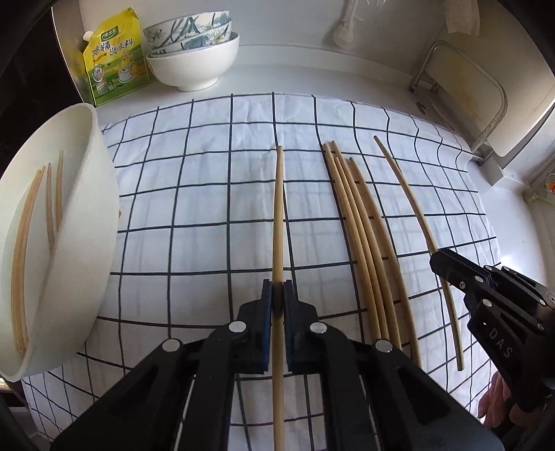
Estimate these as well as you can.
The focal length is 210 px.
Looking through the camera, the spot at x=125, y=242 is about 15.1 cm away.
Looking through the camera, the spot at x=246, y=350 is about 7.0 cm away.
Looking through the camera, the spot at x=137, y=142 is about 19.2 cm away.
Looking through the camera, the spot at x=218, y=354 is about 6.2 cm away.
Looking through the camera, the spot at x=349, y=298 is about 15.1 cm away.
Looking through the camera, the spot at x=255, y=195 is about 17.8 cm away.
